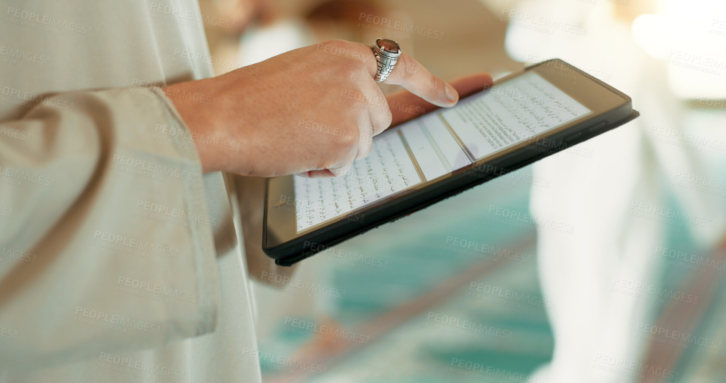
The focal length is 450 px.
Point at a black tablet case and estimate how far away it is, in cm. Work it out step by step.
Location: (443, 197)
Opposite edges: (277, 261), (637, 115)
Size in the image = √((637 - 277)² + (261 - 115)²) = 388 px
True size ≈ 20.6 cm
Depth = focal length × true size / size in the image = 450 × 20.6 / 388 = 23.9 cm
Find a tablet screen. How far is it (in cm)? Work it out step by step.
Location: (438, 144)
Opposite edges: (296, 208), (564, 92)
Size in the image = √((564 - 296)² + (208 - 92)²) = 292 px
True size ≈ 18.2 cm
Depth = focal length × true size / size in the image = 450 × 18.2 / 292 = 28.0 cm
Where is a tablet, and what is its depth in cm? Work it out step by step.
Location: (442, 157)
Opposite edges: (262, 239), (613, 88)
Size in the image = √((613 - 262)² + (239 - 88)²) = 382 px
True size ≈ 22.5 cm
Depth = focal length × true size / size in the image = 450 × 22.5 / 382 = 26.5 cm
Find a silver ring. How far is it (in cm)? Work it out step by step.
Location: (385, 56)
Opposite edges: (382, 81), (387, 38)
Size in the image = √((387 - 382)² + (81 - 38)²) = 43 px
True size ≈ 2.2 cm
Depth = focal length × true size / size in the image = 450 × 2.2 / 43 = 23.0 cm
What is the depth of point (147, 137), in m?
0.173
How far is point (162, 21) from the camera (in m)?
0.233
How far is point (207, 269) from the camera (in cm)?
18.0
